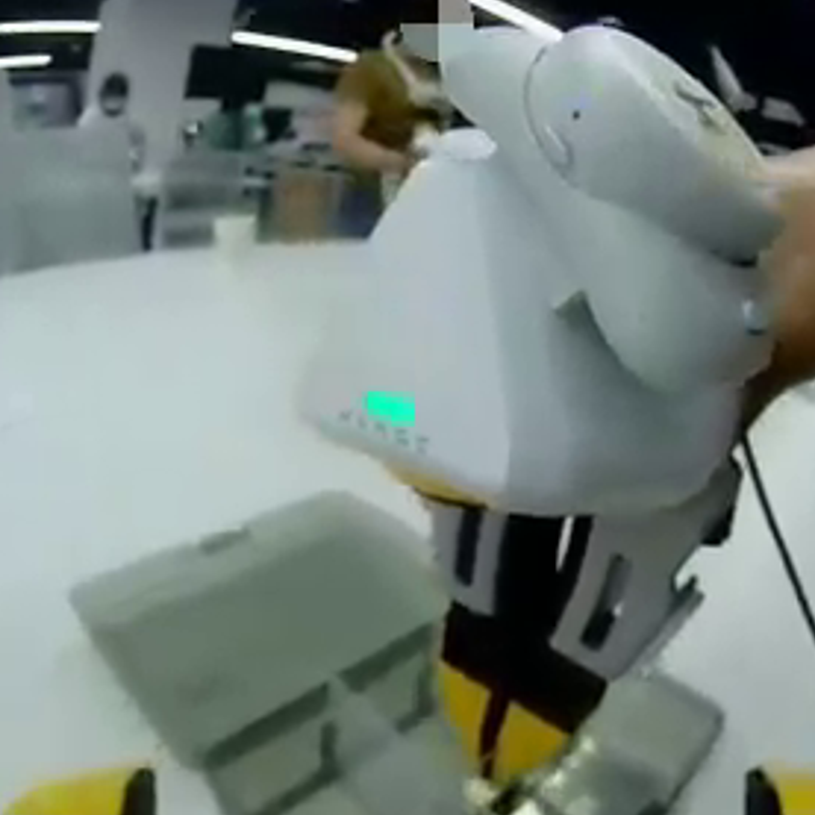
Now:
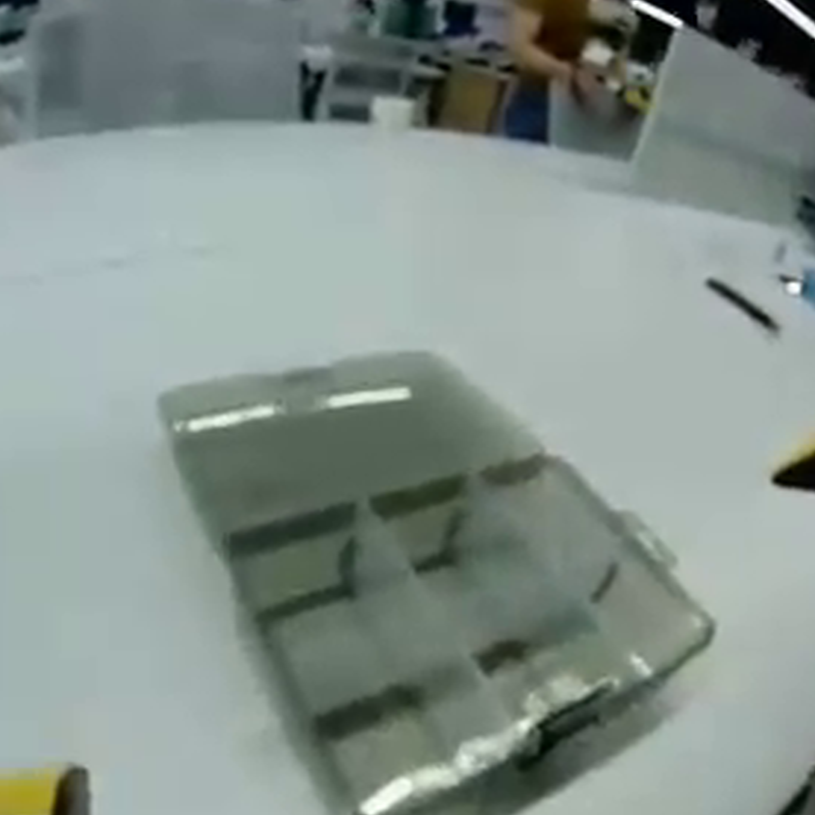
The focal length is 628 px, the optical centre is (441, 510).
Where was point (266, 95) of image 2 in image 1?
[105, 230]
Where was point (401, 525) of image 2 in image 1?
[376, 690]
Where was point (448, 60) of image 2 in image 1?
[273, 167]
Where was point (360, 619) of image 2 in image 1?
[357, 798]
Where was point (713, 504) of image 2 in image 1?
hidden
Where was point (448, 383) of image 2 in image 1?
[375, 524]
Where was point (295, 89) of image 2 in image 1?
[132, 220]
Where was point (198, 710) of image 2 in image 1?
out of view
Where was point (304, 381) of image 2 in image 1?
[223, 547]
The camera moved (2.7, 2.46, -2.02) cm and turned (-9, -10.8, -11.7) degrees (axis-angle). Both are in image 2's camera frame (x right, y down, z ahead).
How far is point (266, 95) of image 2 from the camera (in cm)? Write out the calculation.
Same point in image 1: (105, 230)
Lens distortion: too large to triangulate
Estimated depth ≈ 104.2 cm
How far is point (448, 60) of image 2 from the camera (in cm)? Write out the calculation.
Same point in image 1: (273, 167)
Lens distortion: too large to triangulate
Estimated depth ≈ 358.6 cm
